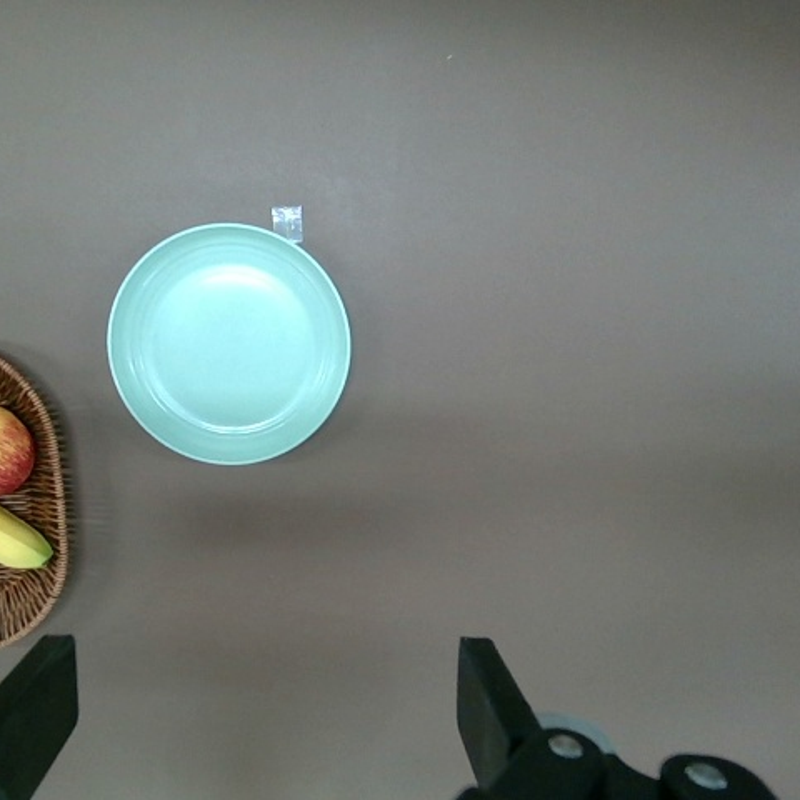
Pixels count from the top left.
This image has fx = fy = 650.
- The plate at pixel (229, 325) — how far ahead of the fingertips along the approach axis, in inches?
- It's 15.4 inches.
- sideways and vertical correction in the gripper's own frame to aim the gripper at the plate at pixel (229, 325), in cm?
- It's 5.9 centimetres to the left and 9.7 centimetres up in the gripper's frame.
